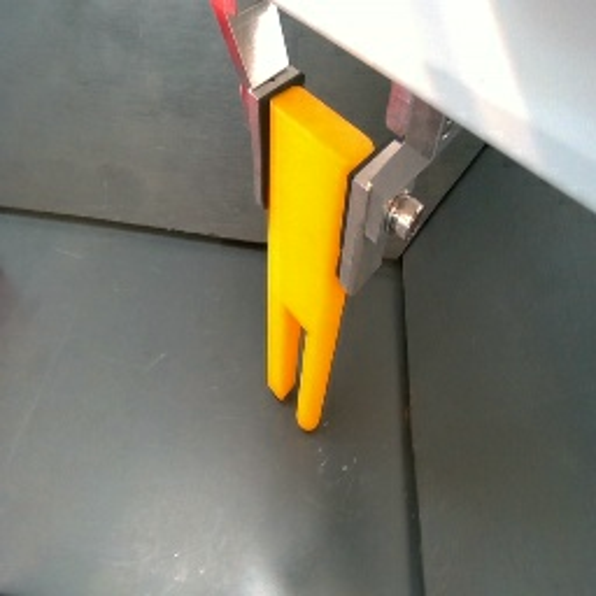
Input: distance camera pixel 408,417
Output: It's about 23.9 cm away.
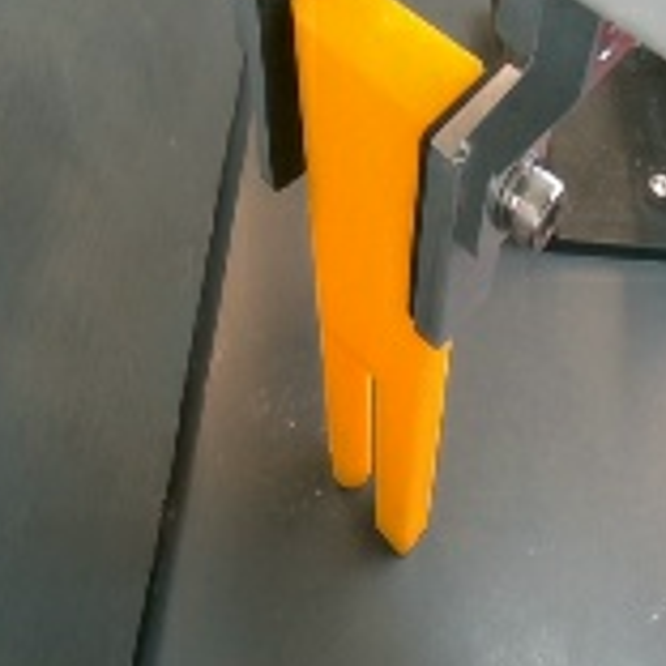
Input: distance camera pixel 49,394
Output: It's about 21.5 cm away.
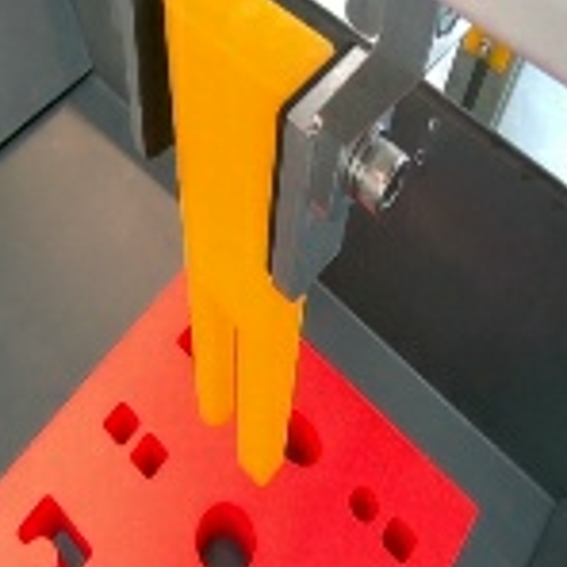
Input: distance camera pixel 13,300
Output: It's about 45.7 cm away.
